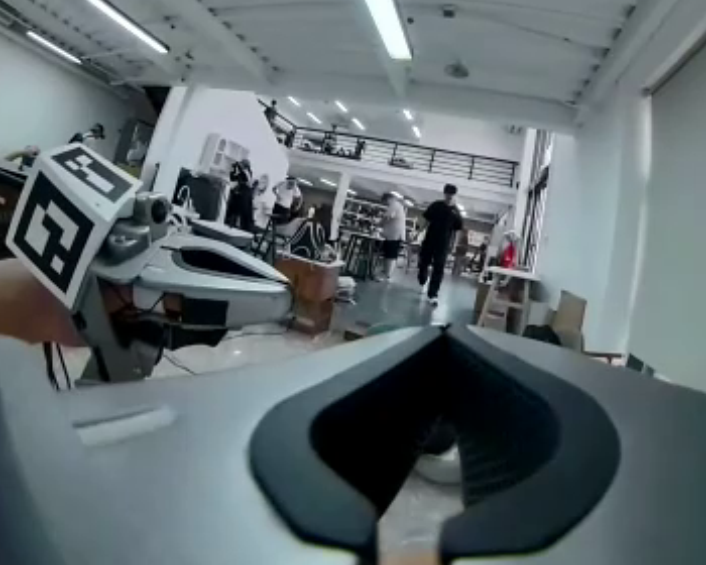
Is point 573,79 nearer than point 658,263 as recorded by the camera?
No

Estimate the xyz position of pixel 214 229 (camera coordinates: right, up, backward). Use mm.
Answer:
(-1720, 579, -3819)

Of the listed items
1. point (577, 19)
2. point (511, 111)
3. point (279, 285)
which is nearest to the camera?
point (279, 285)

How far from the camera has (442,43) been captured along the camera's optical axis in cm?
195.3

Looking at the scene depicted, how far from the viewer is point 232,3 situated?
2113mm

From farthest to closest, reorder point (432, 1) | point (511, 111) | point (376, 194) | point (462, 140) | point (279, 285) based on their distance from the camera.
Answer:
point (376, 194) → point (462, 140) → point (511, 111) → point (432, 1) → point (279, 285)

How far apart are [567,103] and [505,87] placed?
0.729 m

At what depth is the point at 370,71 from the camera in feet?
9.425

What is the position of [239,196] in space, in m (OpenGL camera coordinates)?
(-1.921, 1.309, -5.019)

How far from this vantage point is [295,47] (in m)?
2.723

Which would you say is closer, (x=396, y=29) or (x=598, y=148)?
(x=396, y=29)

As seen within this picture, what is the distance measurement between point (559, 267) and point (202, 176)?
5141mm

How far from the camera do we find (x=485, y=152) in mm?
4358

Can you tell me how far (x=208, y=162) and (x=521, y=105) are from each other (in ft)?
17.845

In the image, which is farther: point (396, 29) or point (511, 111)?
point (511, 111)

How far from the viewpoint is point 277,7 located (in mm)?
2055

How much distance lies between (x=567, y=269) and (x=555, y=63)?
1919 mm

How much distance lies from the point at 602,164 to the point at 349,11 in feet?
8.100

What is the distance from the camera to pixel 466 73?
176.9 centimetres

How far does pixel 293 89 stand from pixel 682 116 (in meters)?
4.019

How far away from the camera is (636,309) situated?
1.435 meters

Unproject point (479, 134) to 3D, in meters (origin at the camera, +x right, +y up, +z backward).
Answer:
(2.039, 2.435, -4.341)

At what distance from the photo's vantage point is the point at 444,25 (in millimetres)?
1712
